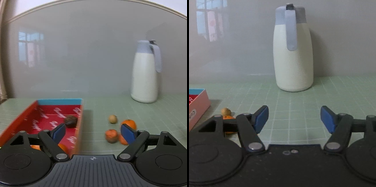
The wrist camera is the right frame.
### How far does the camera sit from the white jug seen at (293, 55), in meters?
0.385 m.

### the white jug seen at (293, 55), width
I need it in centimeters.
12.4 cm.

